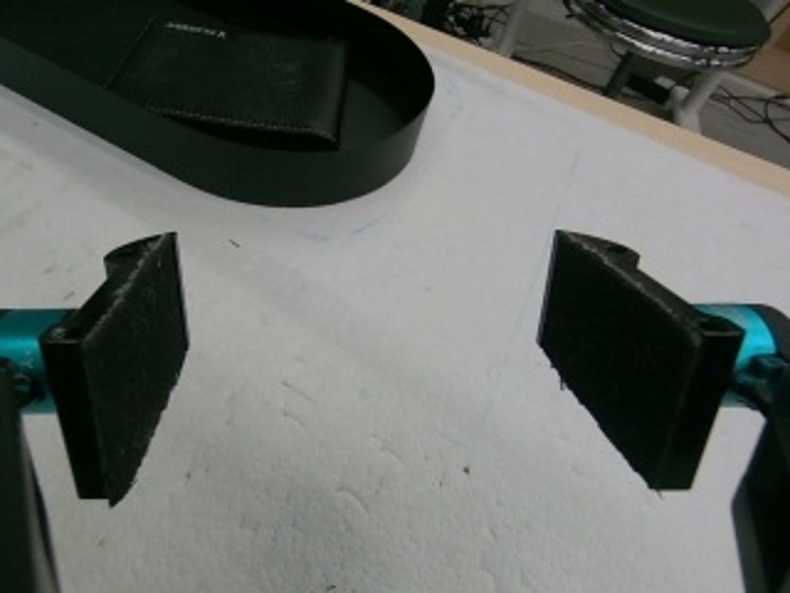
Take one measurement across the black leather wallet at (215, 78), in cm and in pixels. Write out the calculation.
True size ≈ 11.0 cm
Edges: (123, 64), (342, 99)
Size in the image = √((342 - 123)² + (99 - 64)²) = 222 px
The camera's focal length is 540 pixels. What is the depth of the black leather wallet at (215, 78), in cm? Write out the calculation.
Distance = focal length × true size / size in the image = 540 × 11.0 / 222 = 26.8 cm
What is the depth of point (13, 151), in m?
0.234
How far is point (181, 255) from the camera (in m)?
0.210
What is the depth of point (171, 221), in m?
0.221
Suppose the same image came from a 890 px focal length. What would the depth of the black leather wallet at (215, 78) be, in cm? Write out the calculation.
Distance = focal length × true size / size in the image = 890 × 11.0 / 222 = 44.1 cm
